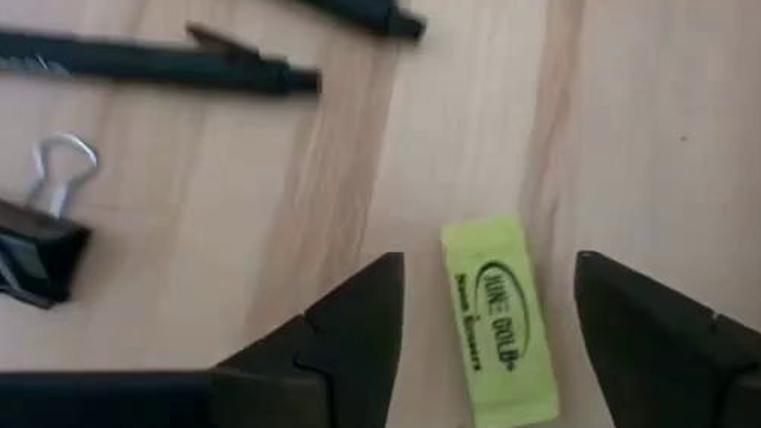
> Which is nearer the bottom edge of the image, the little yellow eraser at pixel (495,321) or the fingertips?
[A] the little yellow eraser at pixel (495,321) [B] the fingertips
[A]
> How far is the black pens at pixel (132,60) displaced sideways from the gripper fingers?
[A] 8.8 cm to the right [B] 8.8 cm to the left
[B]
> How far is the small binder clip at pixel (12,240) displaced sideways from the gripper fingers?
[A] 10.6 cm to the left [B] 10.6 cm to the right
[A]
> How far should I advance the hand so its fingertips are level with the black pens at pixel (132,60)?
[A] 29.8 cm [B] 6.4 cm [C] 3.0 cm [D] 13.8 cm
[C]
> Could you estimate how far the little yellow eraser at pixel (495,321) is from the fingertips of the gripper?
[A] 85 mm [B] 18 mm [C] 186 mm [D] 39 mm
[B]
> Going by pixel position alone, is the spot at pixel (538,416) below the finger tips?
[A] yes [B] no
[A]
